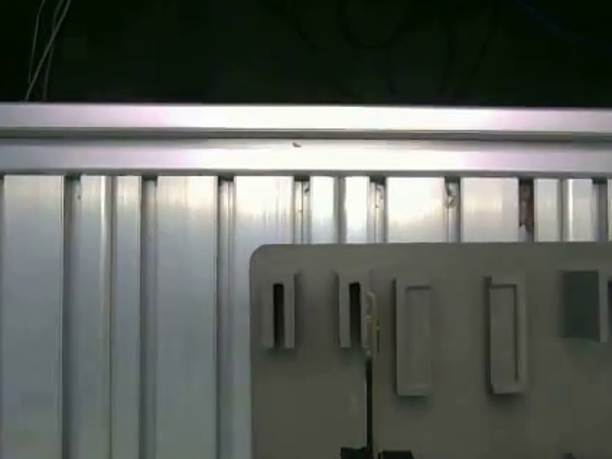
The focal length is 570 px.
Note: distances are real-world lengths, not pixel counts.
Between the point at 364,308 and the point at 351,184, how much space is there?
7.0 centimetres

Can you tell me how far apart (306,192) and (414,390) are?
11.6 cm

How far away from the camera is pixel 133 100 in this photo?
3.771 ft

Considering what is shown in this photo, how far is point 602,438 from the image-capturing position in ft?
0.922

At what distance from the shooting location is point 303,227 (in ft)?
0.998

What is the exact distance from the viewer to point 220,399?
297 millimetres

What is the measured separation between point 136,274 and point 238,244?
56 millimetres

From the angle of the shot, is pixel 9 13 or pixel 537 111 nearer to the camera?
pixel 537 111

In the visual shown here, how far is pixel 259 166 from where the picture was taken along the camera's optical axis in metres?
0.304

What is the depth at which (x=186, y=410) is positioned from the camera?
29.6cm

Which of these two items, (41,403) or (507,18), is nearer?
(41,403)

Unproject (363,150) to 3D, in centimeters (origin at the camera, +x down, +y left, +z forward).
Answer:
(-4.1, -3.0, 30.4)

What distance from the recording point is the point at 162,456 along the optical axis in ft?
0.967

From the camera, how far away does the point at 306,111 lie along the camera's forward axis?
30.4 centimetres

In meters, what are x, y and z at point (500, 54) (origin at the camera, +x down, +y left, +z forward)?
(-0.351, -0.389, 1.136)

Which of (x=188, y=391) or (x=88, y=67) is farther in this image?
(x=88, y=67)

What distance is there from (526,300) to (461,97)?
91.7 centimetres

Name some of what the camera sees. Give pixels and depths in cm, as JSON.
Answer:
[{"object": "fixture plate", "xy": [455, 435], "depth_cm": 28.3}]
